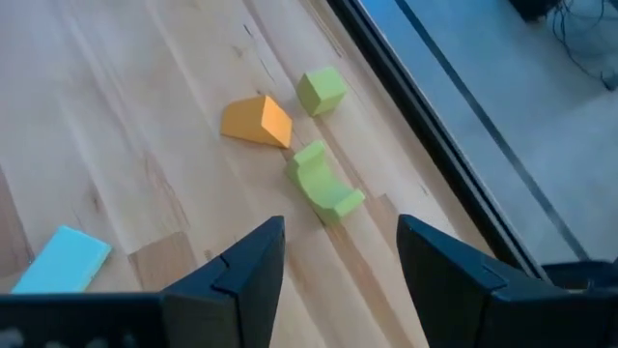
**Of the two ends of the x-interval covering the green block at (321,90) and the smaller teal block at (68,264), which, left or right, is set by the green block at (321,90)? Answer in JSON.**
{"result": "right"}

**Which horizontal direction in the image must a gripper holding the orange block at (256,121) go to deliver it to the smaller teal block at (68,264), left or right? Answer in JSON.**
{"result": "left"}

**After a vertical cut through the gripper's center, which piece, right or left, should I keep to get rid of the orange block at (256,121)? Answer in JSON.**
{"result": "right"}

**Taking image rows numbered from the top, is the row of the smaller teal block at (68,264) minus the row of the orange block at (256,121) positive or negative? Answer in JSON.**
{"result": "positive"}

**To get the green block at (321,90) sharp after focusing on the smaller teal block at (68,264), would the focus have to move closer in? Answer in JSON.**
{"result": "no"}

